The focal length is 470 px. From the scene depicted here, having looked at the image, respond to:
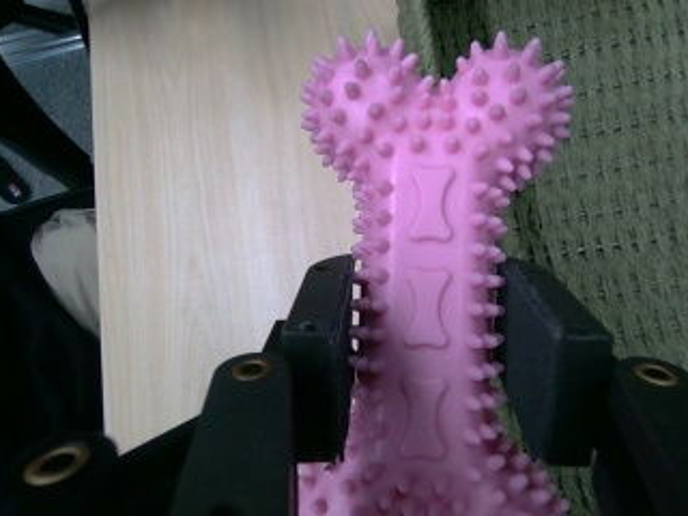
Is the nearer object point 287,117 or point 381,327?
point 381,327

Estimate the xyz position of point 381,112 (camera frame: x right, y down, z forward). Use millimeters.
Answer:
(7, -26, 83)

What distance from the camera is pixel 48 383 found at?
1.318 feet

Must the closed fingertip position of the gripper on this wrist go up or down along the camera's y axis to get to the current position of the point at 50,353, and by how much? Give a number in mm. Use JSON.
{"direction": "down", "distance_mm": 74}

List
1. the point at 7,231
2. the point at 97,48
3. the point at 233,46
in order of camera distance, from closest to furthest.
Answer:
the point at 233,46, the point at 97,48, the point at 7,231

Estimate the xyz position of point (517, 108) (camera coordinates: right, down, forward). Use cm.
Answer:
(3.1, -2.6, 8.0)

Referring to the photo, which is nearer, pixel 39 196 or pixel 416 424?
pixel 416 424

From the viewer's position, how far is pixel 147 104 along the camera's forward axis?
0.360m

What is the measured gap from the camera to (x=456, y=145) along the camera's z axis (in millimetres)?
80

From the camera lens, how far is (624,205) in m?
0.263

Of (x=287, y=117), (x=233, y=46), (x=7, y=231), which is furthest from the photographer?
(x=7, y=231)

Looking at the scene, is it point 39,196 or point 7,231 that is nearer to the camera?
point 7,231

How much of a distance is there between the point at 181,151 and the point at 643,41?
319 mm

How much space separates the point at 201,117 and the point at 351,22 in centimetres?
12.9

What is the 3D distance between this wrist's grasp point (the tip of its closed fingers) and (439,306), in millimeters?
34

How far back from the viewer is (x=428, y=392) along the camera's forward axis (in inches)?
2.95

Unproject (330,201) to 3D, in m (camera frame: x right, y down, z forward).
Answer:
(-0.008, -0.038, 0.310)

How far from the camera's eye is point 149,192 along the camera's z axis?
0.341 metres

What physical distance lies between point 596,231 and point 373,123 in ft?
0.752

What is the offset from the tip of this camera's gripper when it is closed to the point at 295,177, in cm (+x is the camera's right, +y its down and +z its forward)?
(-4.9, -6.1, 20.9)

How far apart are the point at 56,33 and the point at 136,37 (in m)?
1.158

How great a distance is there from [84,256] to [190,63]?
0.195m

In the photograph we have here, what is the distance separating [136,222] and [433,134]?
30.2cm

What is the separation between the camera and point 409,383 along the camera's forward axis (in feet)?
0.249

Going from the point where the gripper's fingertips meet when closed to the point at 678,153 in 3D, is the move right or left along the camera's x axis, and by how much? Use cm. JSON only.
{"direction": "right", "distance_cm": 18.2}

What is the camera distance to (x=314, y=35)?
34.4cm

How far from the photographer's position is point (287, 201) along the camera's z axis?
12.48 inches
